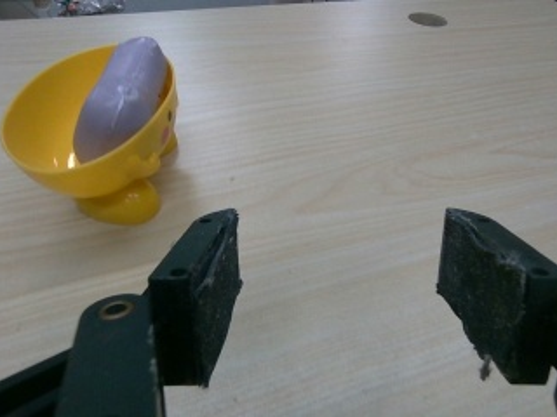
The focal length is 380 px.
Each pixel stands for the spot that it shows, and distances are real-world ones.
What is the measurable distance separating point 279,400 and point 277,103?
0.743 ft

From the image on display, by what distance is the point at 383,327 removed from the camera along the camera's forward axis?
169 mm

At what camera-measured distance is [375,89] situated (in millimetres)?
331

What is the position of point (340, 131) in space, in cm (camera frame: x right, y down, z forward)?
(4.7, -5.8, 28.1)

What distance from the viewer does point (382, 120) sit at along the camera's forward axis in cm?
29.4

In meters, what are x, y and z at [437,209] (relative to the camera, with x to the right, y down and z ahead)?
(0.098, 0.001, 0.224)

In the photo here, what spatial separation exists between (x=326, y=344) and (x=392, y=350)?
29 mm

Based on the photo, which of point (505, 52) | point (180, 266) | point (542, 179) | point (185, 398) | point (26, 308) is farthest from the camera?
point (505, 52)

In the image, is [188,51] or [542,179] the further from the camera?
[188,51]

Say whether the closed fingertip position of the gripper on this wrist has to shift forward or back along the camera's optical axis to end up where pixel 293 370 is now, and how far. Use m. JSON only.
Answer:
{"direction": "forward", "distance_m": 0.044}

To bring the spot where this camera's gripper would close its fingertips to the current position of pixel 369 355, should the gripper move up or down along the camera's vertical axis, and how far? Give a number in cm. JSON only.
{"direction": "down", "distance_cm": 5.6}

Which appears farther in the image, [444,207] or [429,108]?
[429,108]

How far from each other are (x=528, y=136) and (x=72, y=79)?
1.065 feet

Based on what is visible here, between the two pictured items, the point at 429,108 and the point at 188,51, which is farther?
the point at 188,51

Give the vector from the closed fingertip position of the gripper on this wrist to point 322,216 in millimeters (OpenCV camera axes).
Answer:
(7, -3, 106)

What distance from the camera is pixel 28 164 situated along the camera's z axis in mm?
183

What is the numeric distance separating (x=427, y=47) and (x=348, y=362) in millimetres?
374

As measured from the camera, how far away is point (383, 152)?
264 millimetres

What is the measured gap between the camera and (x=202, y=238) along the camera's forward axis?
0.278ft

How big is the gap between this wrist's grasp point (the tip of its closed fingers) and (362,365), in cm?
7.6

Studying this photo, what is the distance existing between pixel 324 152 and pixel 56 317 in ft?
0.588

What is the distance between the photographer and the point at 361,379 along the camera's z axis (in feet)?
0.502

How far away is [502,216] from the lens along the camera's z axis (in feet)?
0.724

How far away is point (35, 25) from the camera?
0.404m

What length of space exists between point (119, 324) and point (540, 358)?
0.253 feet

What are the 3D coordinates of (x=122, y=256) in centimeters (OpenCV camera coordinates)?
(-7.7, 2.4, 19.6)

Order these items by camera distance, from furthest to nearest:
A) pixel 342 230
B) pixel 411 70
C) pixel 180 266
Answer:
pixel 411 70 > pixel 342 230 > pixel 180 266
